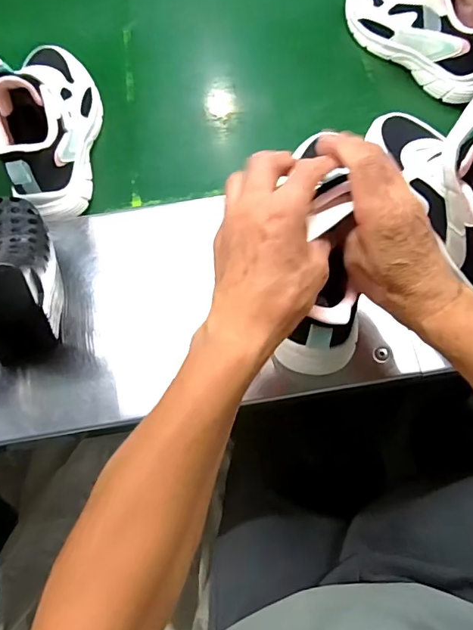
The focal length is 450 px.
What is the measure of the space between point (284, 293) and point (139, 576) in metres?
0.179

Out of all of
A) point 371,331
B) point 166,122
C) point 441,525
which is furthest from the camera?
point 166,122

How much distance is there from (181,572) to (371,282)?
232mm

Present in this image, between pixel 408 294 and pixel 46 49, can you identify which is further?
pixel 46 49

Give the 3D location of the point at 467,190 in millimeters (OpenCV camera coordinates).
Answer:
(192, -103, 367)

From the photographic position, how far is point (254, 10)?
2.353ft

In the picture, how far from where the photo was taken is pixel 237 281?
0.287 m

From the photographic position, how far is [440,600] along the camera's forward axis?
0.461 metres

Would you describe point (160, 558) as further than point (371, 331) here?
No

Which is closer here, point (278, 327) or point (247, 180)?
point (278, 327)

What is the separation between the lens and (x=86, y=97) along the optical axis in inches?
22.25

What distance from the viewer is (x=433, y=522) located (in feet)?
1.777

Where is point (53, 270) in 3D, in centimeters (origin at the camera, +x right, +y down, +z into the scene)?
(-16.3, -4.0, 41.0)

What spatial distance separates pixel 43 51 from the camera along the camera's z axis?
57.7 cm

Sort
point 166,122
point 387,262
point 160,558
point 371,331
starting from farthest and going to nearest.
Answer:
1. point 166,122
2. point 371,331
3. point 387,262
4. point 160,558

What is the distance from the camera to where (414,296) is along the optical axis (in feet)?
1.062

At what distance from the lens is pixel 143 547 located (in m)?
0.257

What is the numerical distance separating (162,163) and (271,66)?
236 mm

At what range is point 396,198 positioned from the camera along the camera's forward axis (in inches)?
12.48

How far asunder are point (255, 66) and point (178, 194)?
0.264 m

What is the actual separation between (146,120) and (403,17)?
14.06 inches

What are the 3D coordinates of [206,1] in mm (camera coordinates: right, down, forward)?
(-49, -512, 727)

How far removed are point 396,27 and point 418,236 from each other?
1.355 ft
